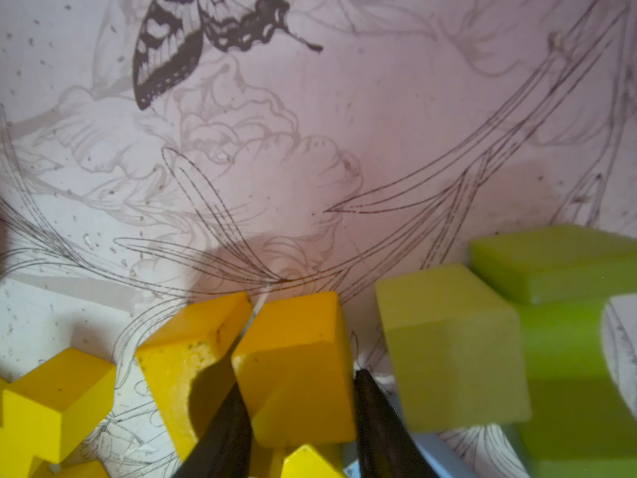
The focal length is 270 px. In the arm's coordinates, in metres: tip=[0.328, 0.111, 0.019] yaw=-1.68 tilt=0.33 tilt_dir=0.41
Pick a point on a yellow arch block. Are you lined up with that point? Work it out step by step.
Yellow arch block: pixel (53, 405)
Where the gripper would land: (304, 387)
Offset right in the image: about -0.092 m
Offset up in the image: about -0.010 m
Image right, in the arm's axes = (cos(yaw), sin(yaw)) = (cos(-1.68), sin(-1.68)) = (-0.109, -0.994)
Image up, in the arm's axes = (-sin(yaw), cos(yaw)) = (0.994, -0.109)
Move = offset right * image right + offset up * image up = -0.092 * (-0.109, -0.994) + (-0.010) * (0.994, -0.109) = (0.000, 0.093) m
Target = tip + move = (0.328, 0.111) + (0.000, 0.093) = (0.328, 0.204) m
Distance to move = sqrt(0.000^2 + 0.093^2) = 0.093 m
Lined up (within 0.02 m)? 0.093 >= 0.02, so no
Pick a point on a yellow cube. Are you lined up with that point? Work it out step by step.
Yellow cube: pixel (292, 362)
Where the gripper would land: (304, 387)
Offset right in the image: about -0.001 m
Offset up in the image: about 0.021 m
Image right, in the arm's axes = (cos(yaw), sin(yaw)) = (cos(-1.68), sin(-1.68)) = (-0.109, -0.994)
Image up, in the arm's axes = (-sin(yaw), cos(yaw)) = (0.994, -0.109)
Move = offset right * image right + offset up * image up = -0.001 * (-0.109, -0.994) + 0.021 * (0.994, -0.109) = (0.021, -0.001) m
Target = tip + move = (0.328, 0.111) + (0.021, -0.001) = (0.349, 0.110) m
Distance to move = sqrt(0.021^2 + (-0.001)^2) = 0.021 m
Lined up (within 0.02 m)? 0.021 >= 0.02, so no
